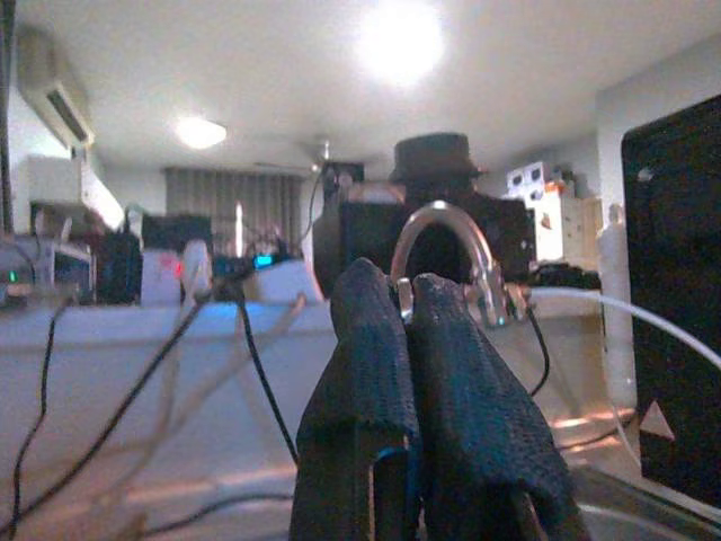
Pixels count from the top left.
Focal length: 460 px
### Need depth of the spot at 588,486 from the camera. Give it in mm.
approx. 549mm

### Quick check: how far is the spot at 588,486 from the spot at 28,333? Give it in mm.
approx. 631mm

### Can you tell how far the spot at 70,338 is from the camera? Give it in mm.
approx. 437mm

